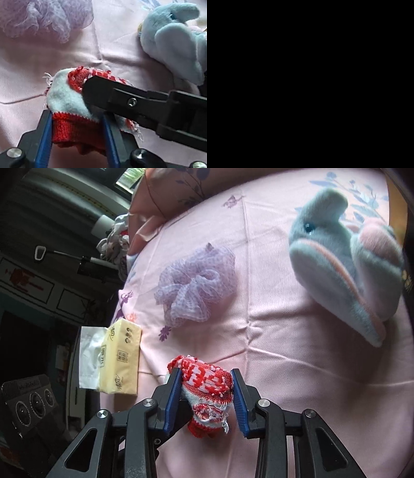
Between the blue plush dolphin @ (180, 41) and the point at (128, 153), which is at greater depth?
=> the blue plush dolphin @ (180, 41)
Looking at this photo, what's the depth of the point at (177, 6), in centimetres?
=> 21.0 centimetres
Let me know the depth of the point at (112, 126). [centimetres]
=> 10.4 centimetres
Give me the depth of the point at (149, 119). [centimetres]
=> 9.0 centimetres
